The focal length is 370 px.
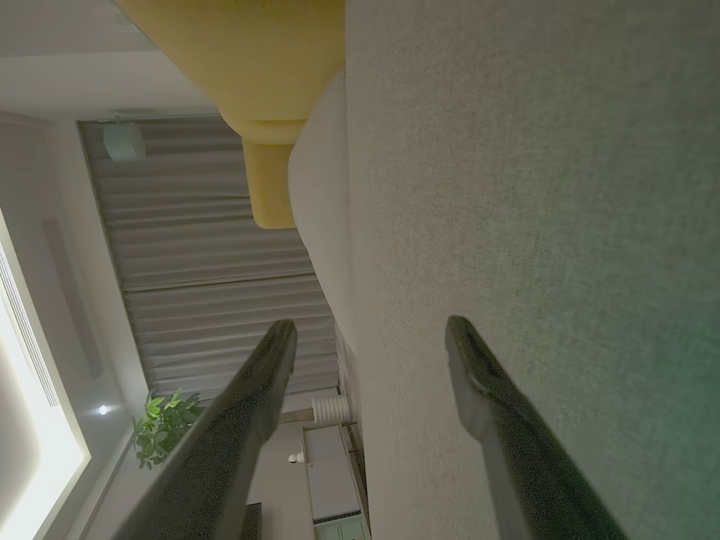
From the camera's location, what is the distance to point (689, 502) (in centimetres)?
7.9

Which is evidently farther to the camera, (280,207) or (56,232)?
(56,232)

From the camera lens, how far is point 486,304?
0.15 meters

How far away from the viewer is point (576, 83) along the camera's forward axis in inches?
3.92

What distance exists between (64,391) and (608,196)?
379.5 cm

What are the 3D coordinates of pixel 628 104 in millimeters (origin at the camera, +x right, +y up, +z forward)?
(62, 39, 86)

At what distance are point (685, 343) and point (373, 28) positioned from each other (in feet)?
0.83

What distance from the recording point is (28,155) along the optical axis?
291.0 cm

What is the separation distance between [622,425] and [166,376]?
4519 mm

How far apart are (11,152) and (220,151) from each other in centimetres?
152.7

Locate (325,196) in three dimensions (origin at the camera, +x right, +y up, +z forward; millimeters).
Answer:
(-64, 137, 711)

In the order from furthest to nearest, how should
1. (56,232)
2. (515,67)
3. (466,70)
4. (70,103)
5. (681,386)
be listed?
(56,232)
(70,103)
(466,70)
(515,67)
(681,386)

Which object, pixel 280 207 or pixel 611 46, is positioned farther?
pixel 280 207

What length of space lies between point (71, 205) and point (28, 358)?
4.550 ft

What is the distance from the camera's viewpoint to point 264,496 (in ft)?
9.36

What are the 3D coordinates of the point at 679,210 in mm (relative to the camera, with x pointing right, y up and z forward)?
(69, 13, 78)

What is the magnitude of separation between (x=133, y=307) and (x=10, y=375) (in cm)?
125.6

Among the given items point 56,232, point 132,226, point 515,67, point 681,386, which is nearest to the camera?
point 681,386

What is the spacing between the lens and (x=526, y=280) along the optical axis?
125mm

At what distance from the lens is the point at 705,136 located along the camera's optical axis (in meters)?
0.07

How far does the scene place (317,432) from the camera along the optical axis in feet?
10.18

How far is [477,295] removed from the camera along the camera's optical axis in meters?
0.15

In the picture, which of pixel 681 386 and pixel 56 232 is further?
pixel 56 232
